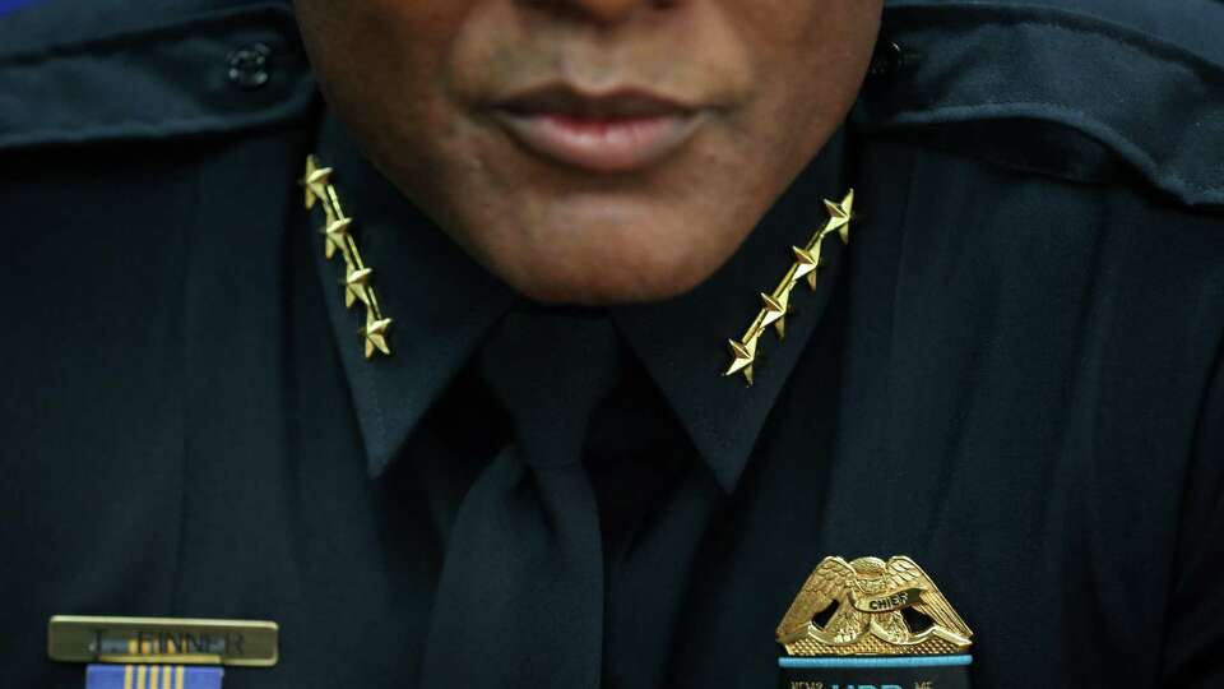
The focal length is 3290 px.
Guess how far the gold metal pin near [162, 641] is from the lens. (Unit: mm) 920
Tell me the distance between the camera and the gold police badge near [872, 613]. (Unit: mm) 885
Calculate the distance from the gold metal pin near [162, 641] to the gold police badge near [872, 613]. (Unit: mm) 199
